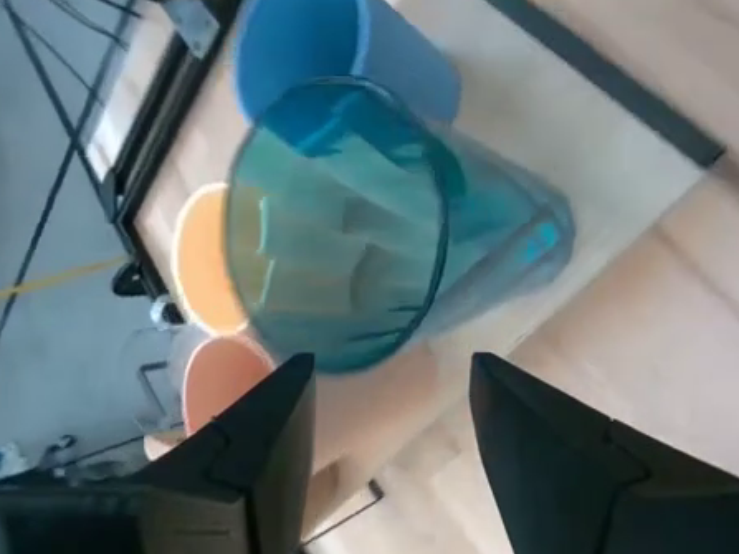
How far away from the viewer does pixel (343,133) sit?
a) 167 mm
b) 254 mm
Answer:
a
the depth at pixel (14,442)?
a) 1826 mm
b) 5722 mm
c) 3232 mm
Answer:
c
When you look at this photo, can you tell me which of the two, pixel (40,362) or pixel (728,409), is positioned farther away from the camera that took it?
a) pixel (40,362)
b) pixel (728,409)
Answer:
a
